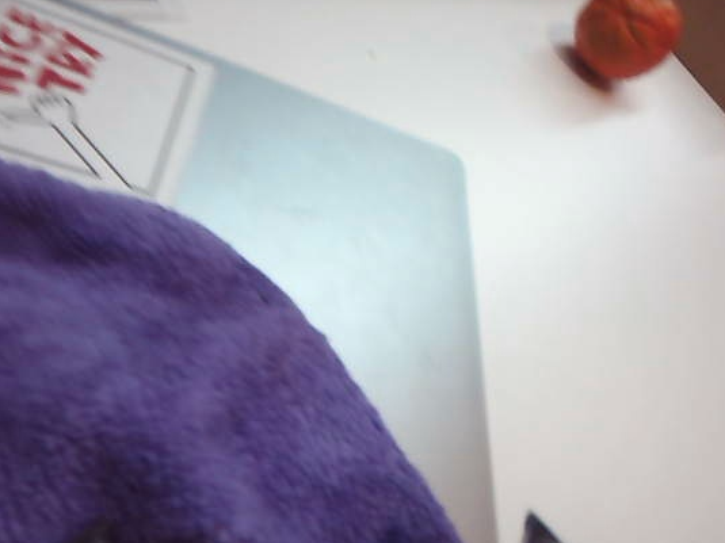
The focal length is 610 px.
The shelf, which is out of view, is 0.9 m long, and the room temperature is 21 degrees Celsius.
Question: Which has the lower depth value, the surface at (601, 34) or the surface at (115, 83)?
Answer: surface at (115, 83)

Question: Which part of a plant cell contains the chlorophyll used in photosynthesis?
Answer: Chlorophyll is contained in the chloroplasts of a plant cell.

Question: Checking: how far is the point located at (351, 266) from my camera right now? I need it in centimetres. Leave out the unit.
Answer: 24.5

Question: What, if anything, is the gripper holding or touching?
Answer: It is not clear from the photo whether the gripper is holding or touching anything.

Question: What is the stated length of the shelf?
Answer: The shelf is stated to be 0.9 m long.

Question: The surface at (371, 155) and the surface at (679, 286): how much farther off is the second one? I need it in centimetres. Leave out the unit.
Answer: 9.6

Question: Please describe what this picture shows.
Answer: A fuzzy purple fabric item covers part of a pale blue-grey panel on a white surface, with a drawing bearing red lettering at the upper left and a round orange fruit at the upper right.

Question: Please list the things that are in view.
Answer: Purple fabric, pale blue-grey panel, orange fruit, white surface, drawing with red lettering

